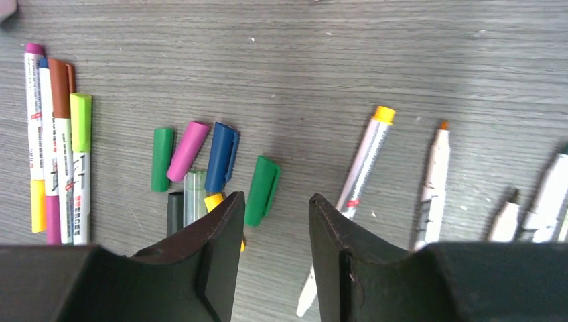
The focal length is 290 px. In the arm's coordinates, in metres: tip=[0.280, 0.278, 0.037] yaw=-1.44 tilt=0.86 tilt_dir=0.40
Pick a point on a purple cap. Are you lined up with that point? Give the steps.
Purple cap: at (197, 130)
Spot straight below the gripper: (287, 193)
Offset right in the image ~ -0.052 m
Offset up in the image ~ 0.037 m
Image right, in the arm's axes = (cos(yaw), sin(yaw)) = (cos(-1.44), sin(-1.44)) = (0.130, -0.991)
Image up, in the arm's axes = (-sin(yaw), cos(yaw)) = (0.991, 0.130)
Move = offset right * image right + offset up * image up = -0.052 * (0.130, -0.991) + 0.037 * (0.991, 0.130) = (0.030, 0.056) m
New position = tip + move = (0.280, 0.278) + (0.030, 0.056) = (0.310, 0.334) m
Distance to move = sqrt(0.030**2 + 0.056**2) = 0.064 m
Lined up (within 0.02 m)? 0.064 >= 0.02, so no
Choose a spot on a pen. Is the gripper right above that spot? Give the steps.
Pen: at (381, 121)
Spot straight below the gripper: (287, 193)
Offset right in the image ~ 0.053 m
Offset up in the image ~ 0.040 m
Image right, in the arm's axes = (cos(yaw), sin(yaw)) = (cos(-1.44), sin(-1.44)) = (0.130, -0.991)
Image up, in the arm's axes = (-sin(yaw), cos(yaw)) = (0.991, 0.130)
Move = offset right * image right + offset up * image up = 0.053 * (0.130, -0.991) + 0.040 * (0.991, 0.130) = (0.047, -0.047) m
New position = tip + move = (0.280, 0.278) + (0.047, -0.047) = (0.327, 0.231) m
Distance to move = sqrt(0.047**2 + (-0.047)**2) = 0.066 m
Lined up (within 0.02 m)? 0.066 >= 0.02, so no
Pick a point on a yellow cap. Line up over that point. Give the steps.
Yellow cap: at (36, 184)
Spot straight below the gripper: (287, 193)
Offset right in the image ~ -0.193 m
Offset up in the image ~ 0.000 m
Image right, in the arm's axes = (cos(yaw), sin(yaw)) = (cos(-1.44), sin(-1.44)) = (0.130, -0.991)
Image up, in the arm's axes = (-sin(yaw), cos(yaw)) = (0.991, 0.130)
Move = offset right * image right + offset up * image up = -0.193 * (0.130, -0.991) + 0.000 * (0.991, 0.130) = (-0.025, 0.191) m
New position = tip + move = (0.280, 0.278) + (-0.025, 0.191) = (0.255, 0.469) m
Distance to move = sqrt((-0.025)**2 + 0.191**2) = 0.193 m
Lined up before the move (within 0.02 m)? 0.193 >= 0.02, so no
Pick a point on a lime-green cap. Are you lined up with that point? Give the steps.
Lime-green cap: at (80, 100)
Spot straight below the gripper: (287, 193)
Offset right in the image ~ -0.143 m
Offset up in the image ~ 0.059 m
Image right, in the arm's axes = (cos(yaw), sin(yaw)) = (cos(-1.44), sin(-1.44)) = (0.130, -0.991)
Image up, in the arm's axes = (-sin(yaw), cos(yaw)) = (0.991, 0.130)
Move = offset right * image right + offset up * image up = -0.143 * (0.130, -0.991) + 0.059 * (0.991, 0.130) = (0.040, 0.149) m
New position = tip + move = (0.280, 0.278) + (0.040, 0.149) = (0.320, 0.427) m
Distance to move = sqrt(0.040**2 + 0.149**2) = 0.154 m
Lined up (within 0.02 m)? 0.154 >= 0.02, so no
